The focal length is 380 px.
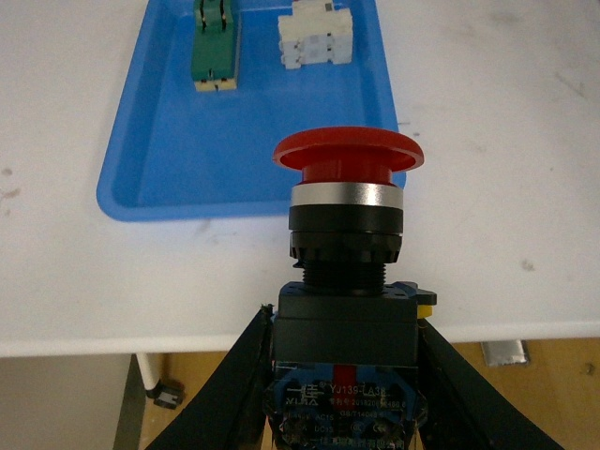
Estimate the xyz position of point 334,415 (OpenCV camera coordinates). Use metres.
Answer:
(0.007, 0.039, 0.078)

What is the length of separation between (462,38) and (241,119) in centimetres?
27.0

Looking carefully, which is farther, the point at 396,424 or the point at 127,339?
the point at 127,339

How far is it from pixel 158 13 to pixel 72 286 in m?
0.32

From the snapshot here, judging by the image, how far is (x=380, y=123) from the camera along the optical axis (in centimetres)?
34.1

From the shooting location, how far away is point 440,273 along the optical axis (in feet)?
1.00

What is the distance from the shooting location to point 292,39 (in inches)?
15.05

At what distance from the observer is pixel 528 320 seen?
284mm

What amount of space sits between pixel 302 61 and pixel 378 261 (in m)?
0.38

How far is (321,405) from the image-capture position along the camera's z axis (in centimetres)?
7.9

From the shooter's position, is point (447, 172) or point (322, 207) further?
point (447, 172)

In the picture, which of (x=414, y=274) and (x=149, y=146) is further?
(x=149, y=146)

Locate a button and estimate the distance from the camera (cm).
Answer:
(347,202), 8.0 cm

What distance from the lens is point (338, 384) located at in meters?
0.08

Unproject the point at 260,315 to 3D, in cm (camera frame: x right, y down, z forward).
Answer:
(-0.9, 2.0, 8.9)

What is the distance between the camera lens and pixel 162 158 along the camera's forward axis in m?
0.37

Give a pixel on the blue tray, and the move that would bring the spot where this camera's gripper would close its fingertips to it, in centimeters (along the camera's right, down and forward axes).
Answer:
(187, 159), offset (-11.9, -9.1, 26.7)

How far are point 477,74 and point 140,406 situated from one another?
981 millimetres

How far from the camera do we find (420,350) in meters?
0.08
